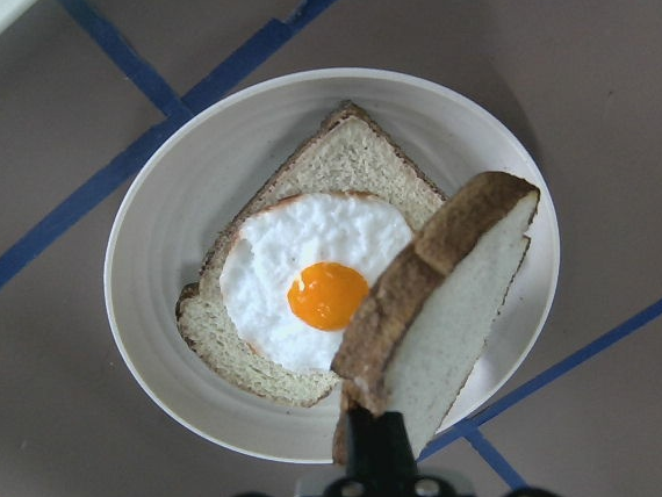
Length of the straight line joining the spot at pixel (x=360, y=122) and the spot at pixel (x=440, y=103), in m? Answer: 0.031 m.
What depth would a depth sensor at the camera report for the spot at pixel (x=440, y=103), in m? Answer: 0.202 m.
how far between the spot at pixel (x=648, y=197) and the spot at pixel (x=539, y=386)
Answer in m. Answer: 0.121 m.
